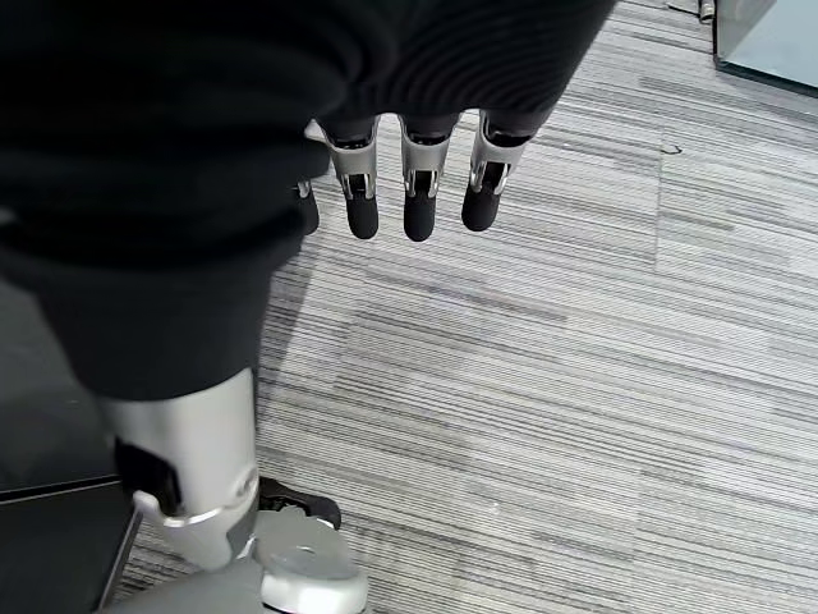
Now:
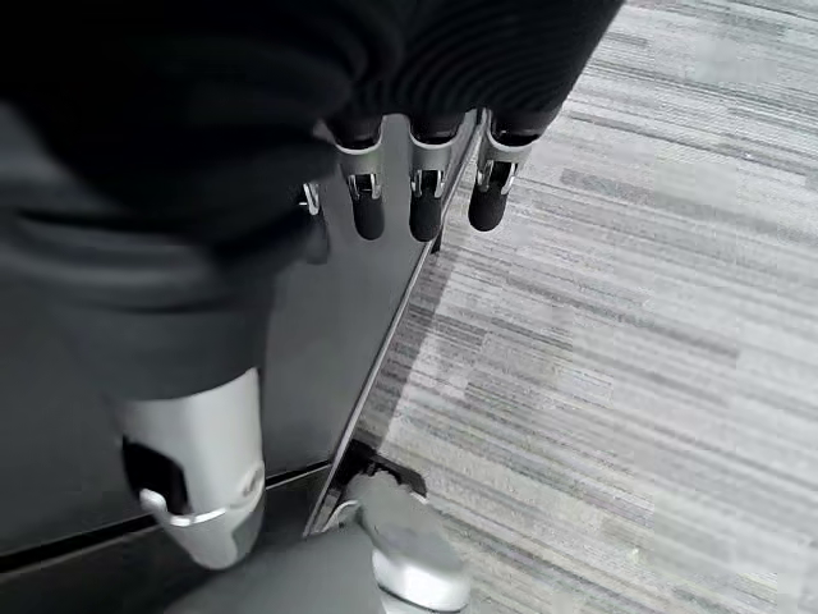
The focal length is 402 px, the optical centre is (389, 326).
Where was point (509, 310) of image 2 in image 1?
[370, 301]
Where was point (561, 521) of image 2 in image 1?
[430, 490]
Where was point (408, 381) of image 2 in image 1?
[277, 383]
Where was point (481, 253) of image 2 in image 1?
[341, 250]
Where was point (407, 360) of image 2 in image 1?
[274, 362]
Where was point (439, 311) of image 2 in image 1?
[303, 310]
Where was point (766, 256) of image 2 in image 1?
[583, 230]
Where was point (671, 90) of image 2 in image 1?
hidden
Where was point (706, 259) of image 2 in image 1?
[534, 237]
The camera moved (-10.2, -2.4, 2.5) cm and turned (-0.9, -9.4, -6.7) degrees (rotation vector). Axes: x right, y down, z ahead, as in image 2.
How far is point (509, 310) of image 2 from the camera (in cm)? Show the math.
Same point in image 1: (370, 301)
Lens distortion: small
With the camera's turn undone = (370, 301) rotated by (0.9, 9.4, 6.7) degrees = (440, 296)
Disparity in x = 440 − 509 = -69 px
Pixels from centre = 440 − 389 = 51 px
Depth = (focal length × move right − pixels from centre × move ahead) / disparity = (402 × (-10.2) − 51 × 2.5) / (-69) = (-4100.4 − 127.5) / (-69) = -4227.9 / (-69) = 61.3 cm
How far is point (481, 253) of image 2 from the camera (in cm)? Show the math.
Same point in image 1: (341, 250)
Lens distortion: small
With the camera's turn undone = (341, 250) rotated by (0.9, 9.4, 6.7) degrees = (417, 243)
Disparity in x = 417 − 481 = -64 px
Pixels from centre = 417 − 389 = 28 px
Depth = (focal length × move right − pixels from centre × move ahead) / disparity = (402 × (-10.2) − 28 × 2.5) / (-64) = (-4100.4 − 70) / (-64) = -4170.4 / (-64) = 65.2 cm
